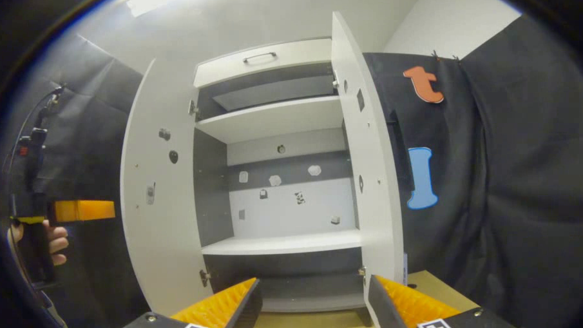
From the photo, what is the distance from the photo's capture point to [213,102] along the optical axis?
740mm

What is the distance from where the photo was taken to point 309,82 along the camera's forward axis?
707 mm

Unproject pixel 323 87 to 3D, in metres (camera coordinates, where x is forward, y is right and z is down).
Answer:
(0.754, 0.117, -0.342)

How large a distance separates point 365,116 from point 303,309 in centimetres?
59.0

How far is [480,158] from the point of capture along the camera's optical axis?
0.700 m

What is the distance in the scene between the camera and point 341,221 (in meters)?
0.722

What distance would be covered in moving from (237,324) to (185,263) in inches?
18.95

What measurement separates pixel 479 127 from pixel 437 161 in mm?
378

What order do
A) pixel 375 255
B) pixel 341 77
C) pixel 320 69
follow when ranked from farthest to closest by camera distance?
1. pixel 320 69
2. pixel 341 77
3. pixel 375 255

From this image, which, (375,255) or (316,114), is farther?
(316,114)

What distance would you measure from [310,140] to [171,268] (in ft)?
2.219

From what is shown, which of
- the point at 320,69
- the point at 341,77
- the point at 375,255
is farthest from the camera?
the point at 320,69

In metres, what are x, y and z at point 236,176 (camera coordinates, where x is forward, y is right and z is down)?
(0.827, -0.228, 0.055)

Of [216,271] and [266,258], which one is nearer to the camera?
[216,271]

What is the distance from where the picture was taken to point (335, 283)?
0.606 meters

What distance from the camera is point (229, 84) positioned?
656 mm

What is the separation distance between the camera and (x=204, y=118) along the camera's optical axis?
669mm

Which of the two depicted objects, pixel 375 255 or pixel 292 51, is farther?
pixel 292 51

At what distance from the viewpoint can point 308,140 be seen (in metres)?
0.801

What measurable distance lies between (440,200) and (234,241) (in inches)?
34.54

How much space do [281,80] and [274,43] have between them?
6.68 inches

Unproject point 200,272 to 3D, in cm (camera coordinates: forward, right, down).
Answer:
(47.5, -27.4, 33.8)

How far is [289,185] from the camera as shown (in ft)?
2.582
